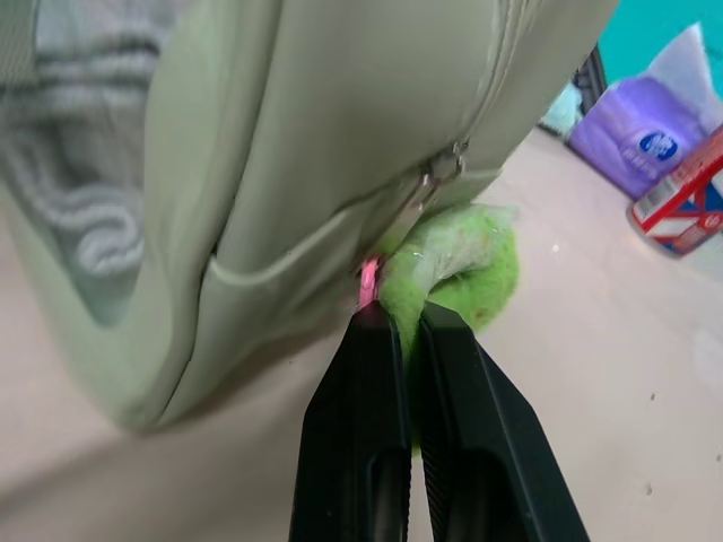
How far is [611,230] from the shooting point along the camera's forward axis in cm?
32.5

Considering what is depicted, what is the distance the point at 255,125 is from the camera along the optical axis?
6.0cm

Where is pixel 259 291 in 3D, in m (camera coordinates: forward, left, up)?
(0.078, 0.017, -0.004)

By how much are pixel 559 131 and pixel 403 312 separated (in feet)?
1.26

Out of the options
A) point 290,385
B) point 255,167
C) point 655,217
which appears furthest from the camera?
point 655,217

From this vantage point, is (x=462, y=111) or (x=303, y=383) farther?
(x=303, y=383)

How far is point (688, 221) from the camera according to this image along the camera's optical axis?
316 mm

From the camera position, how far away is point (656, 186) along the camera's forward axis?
33.5cm

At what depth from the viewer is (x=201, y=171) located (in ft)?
0.21

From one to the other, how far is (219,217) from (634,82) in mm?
418

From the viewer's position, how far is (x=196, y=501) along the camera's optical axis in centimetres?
10.6

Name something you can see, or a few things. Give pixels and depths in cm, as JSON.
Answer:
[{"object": "green plush keychain", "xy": [465, 261], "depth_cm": 10.0}]

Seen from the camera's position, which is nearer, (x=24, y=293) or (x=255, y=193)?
(x=255, y=193)

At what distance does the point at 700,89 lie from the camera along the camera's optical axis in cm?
34.2

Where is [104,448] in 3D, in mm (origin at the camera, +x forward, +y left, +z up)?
(105, 59, -42)

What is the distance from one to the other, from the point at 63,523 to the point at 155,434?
0.02m

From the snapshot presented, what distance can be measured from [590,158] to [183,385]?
391 mm

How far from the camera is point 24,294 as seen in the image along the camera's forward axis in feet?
0.39
